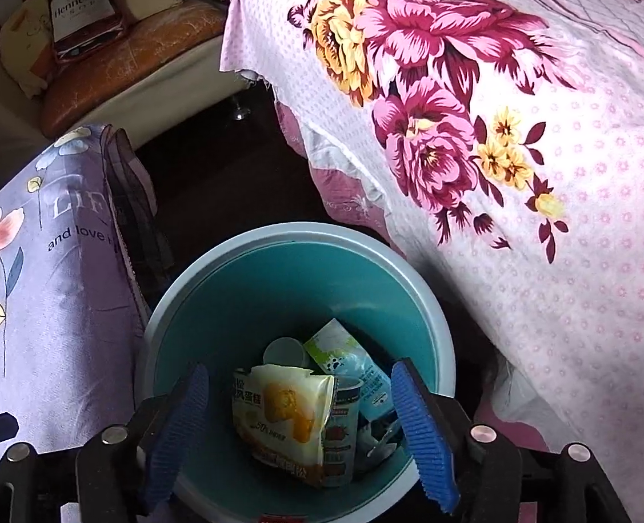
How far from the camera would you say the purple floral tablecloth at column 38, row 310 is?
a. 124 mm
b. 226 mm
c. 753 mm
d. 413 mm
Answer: b
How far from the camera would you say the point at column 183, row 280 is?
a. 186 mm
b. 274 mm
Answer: b
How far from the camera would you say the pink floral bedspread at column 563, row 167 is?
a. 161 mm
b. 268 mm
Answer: a
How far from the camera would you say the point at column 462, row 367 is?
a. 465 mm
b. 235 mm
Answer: a
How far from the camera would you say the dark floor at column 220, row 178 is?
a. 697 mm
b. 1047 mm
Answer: b
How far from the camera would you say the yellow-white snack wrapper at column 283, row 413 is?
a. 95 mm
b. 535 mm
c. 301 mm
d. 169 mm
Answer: c
